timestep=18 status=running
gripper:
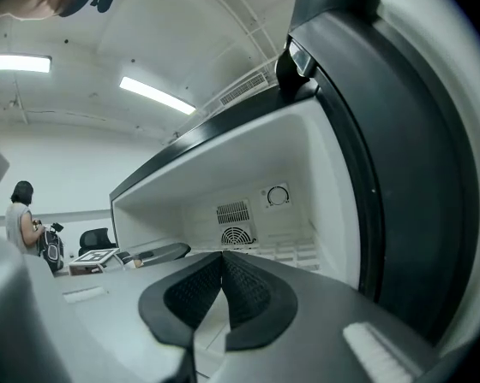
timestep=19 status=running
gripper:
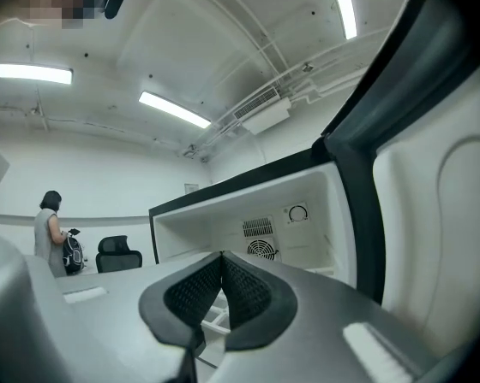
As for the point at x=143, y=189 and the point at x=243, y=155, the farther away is the point at x=243, y=155.
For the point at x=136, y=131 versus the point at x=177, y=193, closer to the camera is the point at x=136, y=131.
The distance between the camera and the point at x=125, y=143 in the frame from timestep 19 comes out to 2069 mm.
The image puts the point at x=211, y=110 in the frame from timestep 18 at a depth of 2471 mm.
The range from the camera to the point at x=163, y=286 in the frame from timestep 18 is 52 mm.
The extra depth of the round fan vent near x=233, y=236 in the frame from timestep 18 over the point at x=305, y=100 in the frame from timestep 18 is 241 mm.
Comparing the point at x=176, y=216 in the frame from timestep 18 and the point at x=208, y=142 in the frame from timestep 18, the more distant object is the point at x=176, y=216 in the frame from timestep 18.
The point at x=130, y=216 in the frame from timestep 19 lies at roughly 1904 mm from the camera.
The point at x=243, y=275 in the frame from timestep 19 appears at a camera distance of 78 mm.
